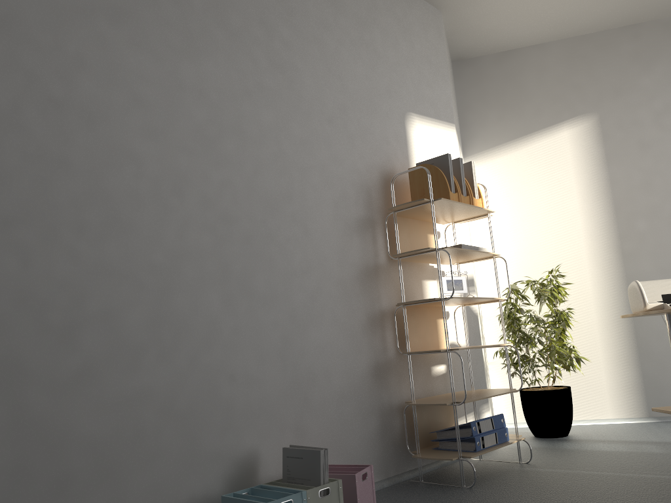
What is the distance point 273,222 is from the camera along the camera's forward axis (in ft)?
8.58

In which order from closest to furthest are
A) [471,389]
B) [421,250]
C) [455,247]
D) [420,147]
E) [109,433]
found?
[109,433] → [421,250] → [455,247] → [471,389] → [420,147]

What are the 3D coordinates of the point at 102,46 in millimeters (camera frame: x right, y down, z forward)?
(-860, -756, 2146)

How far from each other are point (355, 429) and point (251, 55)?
1.82 meters

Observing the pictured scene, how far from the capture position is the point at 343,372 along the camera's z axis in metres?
2.77

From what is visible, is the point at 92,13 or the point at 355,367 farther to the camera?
the point at 355,367

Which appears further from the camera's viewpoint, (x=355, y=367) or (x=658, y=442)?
(x=658, y=442)

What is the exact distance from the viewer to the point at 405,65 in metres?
3.67

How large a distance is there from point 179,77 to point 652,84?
12.2ft

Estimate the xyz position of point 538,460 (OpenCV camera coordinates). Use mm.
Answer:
(1097, 1129, 3144)

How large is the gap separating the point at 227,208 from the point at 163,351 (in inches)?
25.9

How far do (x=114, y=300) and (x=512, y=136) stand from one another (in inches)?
143

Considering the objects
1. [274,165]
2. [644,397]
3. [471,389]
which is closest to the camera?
[274,165]

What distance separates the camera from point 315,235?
110 inches

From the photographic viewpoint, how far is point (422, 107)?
3.73 m

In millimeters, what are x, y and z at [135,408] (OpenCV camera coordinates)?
(-686, 540, 1998)

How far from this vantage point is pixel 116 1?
2221mm

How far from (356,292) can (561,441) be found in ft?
5.79

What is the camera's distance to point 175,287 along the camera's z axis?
2191 mm

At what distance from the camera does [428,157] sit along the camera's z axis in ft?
12.1

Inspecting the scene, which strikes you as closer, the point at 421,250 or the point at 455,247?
the point at 421,250

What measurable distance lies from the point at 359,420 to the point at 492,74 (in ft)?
10.6

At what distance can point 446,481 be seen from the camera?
2823 millimetres
